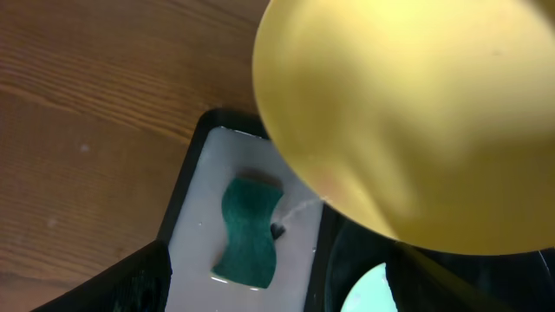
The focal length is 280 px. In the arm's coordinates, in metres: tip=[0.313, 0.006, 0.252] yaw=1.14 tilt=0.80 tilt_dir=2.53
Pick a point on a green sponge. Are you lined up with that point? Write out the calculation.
Green sponge: pixel (245, 267)
Spot straight below the gripper: (241, 252)
Error right in the image ≈ 0.005 m
Error up in the image ≈ -0.016 m
Image right, in the arm's axes = (cos(yaw), sin(yaw)) = (cos(1.14), sin(1.14)) = (0.418, 0.909)
Image up, in the arm's axes = (-sin(yaw), cos(yaw)) = (-0.909, 0.418)
Move = error right * image right + error up * image up = 0.005 * (0.418, 0.909) + (-0.016) * (-0.909, 0.418) = (0.017, -0.002) m
Target = tip + move = (0.313, 0.006) + (0.017, -0.002) = (0.330, 0.004) m
Length of the move = sqrt(0.017^2 + (-0.002)^2) = 0.017 m
Lined up (within 0.02 m)? 0.017 < 0.02, so yes
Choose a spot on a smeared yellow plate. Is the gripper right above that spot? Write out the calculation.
Smeared yellow plate: pixel (405, 83)
Spot straight below the gripper: (241, 252)
Error right in the image ≈ 0.069 m
Error up in the image ≈ 0.083 m
Image right, in the arm's axes = (cos(yaw), sin(yaw)) = (cos(1.14), sin(1.14)) = (0.418, 0.909)
Image up, in the arm's axes = (-sin(yaw), cos(yaw)) = (-0.909, 0.418)
Move = error right * image right + error up * image up = 0.069 * (0.418, 0.909) + 0.083 * (-0.909, 0.418) = (-0.047, 0.097) m
Target = tip + move = (0.313, 0.006) + (-0.047, 0.097) = (0.266, 0.103) m
Length of the move = sqrt((-0.047)^2 + 0.097^2) = 0.108 m
Lined up (within 0.02 m)? 0.108 >= 0.02, so no
